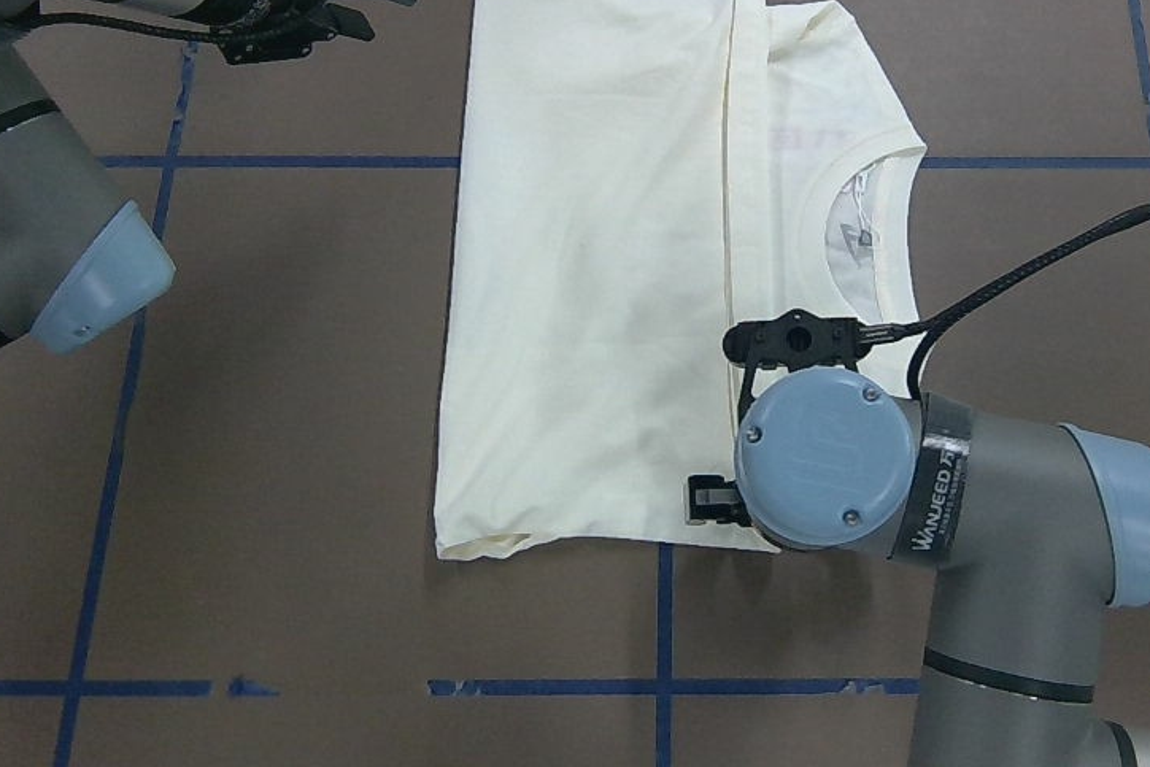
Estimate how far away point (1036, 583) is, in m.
0.478
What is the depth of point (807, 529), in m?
0.473
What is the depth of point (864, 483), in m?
0.469
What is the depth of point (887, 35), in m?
0.942
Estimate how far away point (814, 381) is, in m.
0.482
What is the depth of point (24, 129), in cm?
53.6
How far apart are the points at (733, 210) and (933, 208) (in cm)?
16.2
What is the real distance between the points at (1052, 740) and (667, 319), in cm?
44.5
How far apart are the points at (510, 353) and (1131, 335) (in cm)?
47.3
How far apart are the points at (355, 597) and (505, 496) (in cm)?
12.7
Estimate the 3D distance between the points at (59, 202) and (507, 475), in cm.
34.6
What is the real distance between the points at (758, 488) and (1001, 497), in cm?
10.7
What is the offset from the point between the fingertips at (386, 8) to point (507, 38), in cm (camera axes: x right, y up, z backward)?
5.6, 1.6, -16.0
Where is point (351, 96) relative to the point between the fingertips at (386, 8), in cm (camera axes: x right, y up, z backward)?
-7.3, -3.2, -15.8
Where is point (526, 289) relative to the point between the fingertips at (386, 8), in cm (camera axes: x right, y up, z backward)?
8.4, -19.3, -7.8
